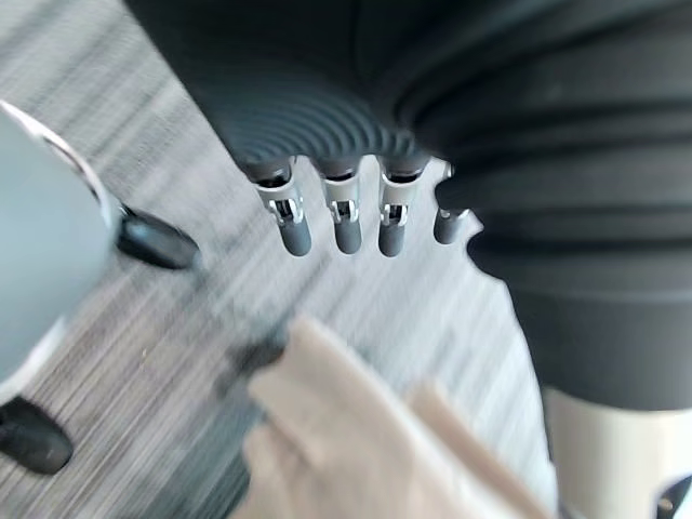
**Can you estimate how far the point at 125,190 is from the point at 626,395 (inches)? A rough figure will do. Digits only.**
24

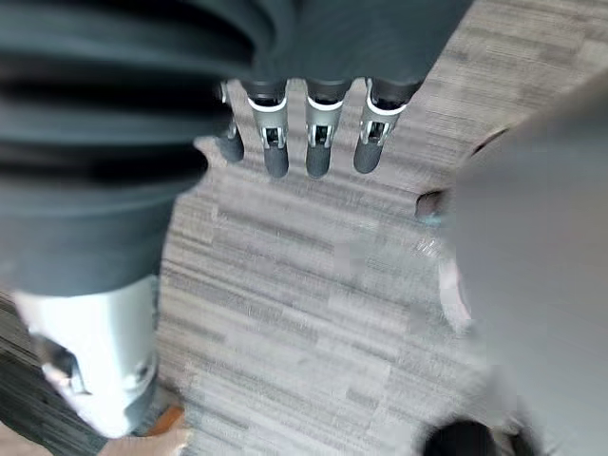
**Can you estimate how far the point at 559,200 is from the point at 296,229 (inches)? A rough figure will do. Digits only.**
21

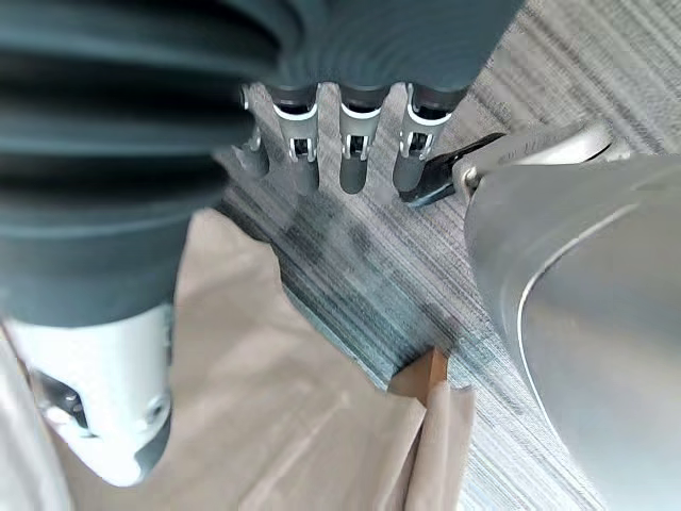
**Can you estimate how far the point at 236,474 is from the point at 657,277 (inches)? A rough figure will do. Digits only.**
12

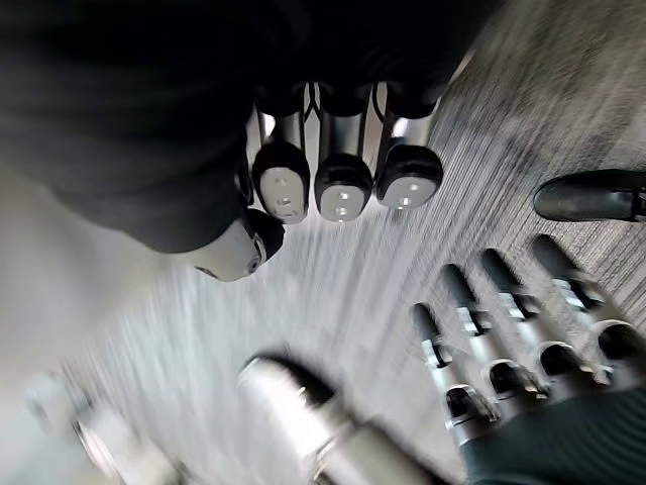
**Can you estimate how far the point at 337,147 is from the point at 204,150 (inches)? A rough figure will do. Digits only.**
2

